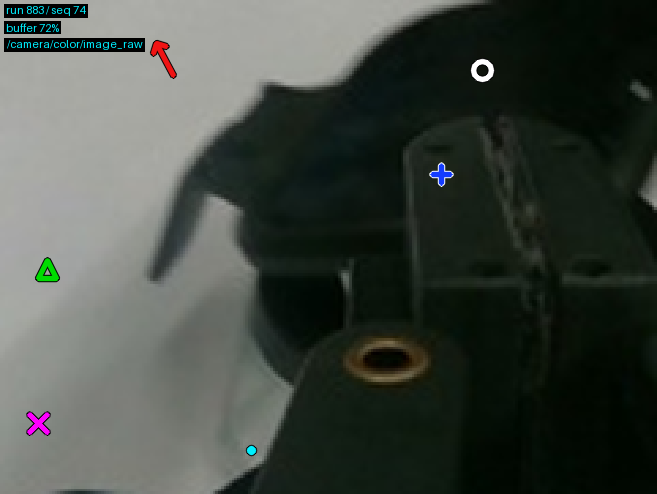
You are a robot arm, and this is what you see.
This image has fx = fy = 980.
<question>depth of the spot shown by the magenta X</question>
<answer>Along the camera's viewing axis, the spot shown by the magenta X is 24.1 centimetres out.</answer>
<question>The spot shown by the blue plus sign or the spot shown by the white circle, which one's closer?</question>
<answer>Of the spot shown by the white circle and the spot shown by the blue plus sign, the lower depth value goes to the spot shown by the blue plus sign.</answer>
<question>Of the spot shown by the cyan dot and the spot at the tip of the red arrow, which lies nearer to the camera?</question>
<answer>Comparing the spot shown by the cyan dot and the spot at the tip of the red arrow, the smaller distance from the camera belongs to the spot shown by the cyan dot.</answer>
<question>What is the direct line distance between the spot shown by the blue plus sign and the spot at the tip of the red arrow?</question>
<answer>In the real scene, the spot shown by the blue plus sign and the spot at the tip of the red arrow are separated by 23.2 centimetres, point to point.</answer>
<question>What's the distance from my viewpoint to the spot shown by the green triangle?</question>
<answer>The estimated depth of the spot shown by the green triangle from the camera is 26.5 centimetres.</answer>
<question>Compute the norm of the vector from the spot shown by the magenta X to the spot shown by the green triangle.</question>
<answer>The straight-line distance between the spot shown by the magenta X and the spot shown by the green triangle is 4.3 centimetres.</answer>
